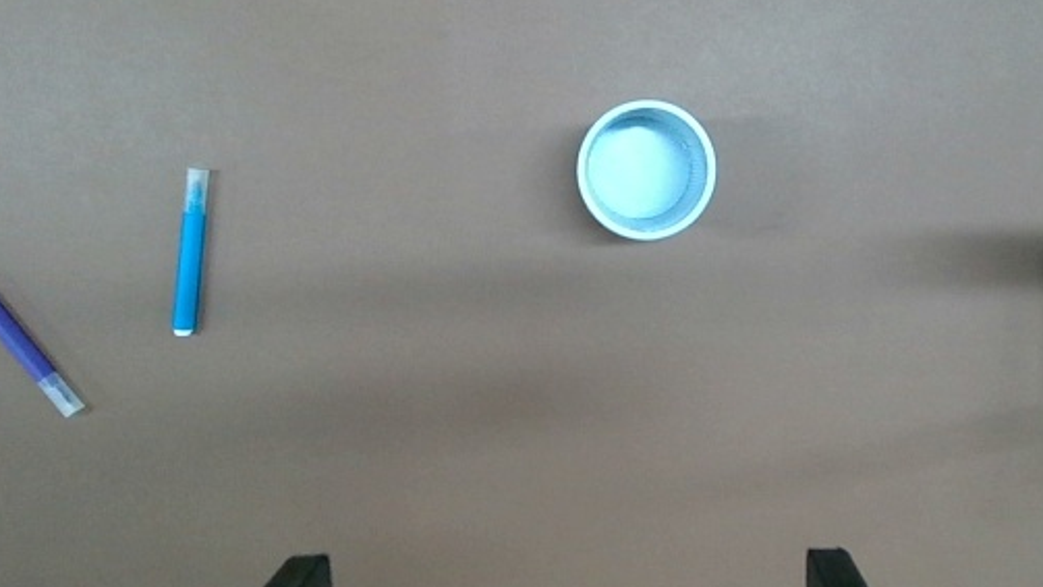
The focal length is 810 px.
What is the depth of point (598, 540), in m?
0.66
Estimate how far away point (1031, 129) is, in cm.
60.8
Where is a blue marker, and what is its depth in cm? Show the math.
Pixel: (198, 177)
Edge pixels: (183, 335), (197, 168)
Span in the image = sqrt((197 - 183)^2 + (335 - 168)^2) = 168 px
Physical span ≈ 13.0 cm
Depth = focal length * physical span / span in the image = 810 * 13.0 / 168 = 62.7 cm
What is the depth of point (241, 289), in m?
0.63
